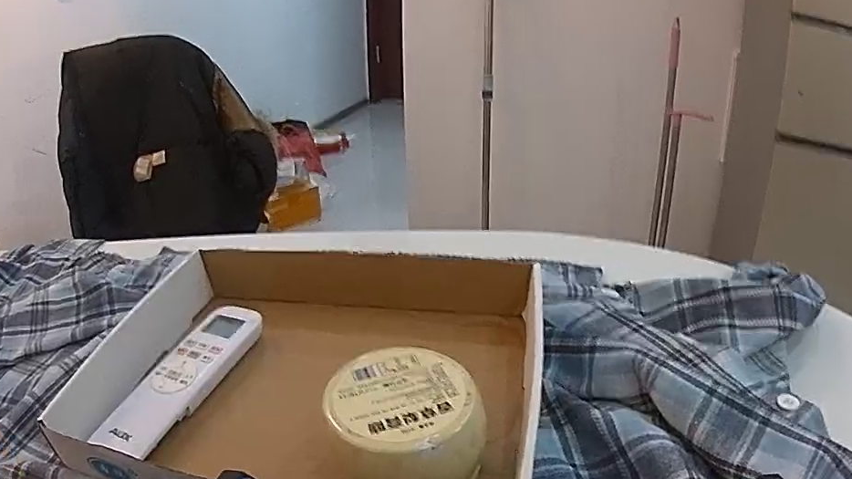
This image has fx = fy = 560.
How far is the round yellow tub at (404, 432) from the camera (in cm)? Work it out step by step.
True size ≈ 6.3 cm
Edge pixels: (331, 428), (486, 428)
Apparent size = 486 - 331 = 155 px
Distance from the camera = focal length · true size / apparent size = 560 · 6.3 / 155 = 22.8 cm
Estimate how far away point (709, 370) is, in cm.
28.5
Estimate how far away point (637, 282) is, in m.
0.418
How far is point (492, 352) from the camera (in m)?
0.328
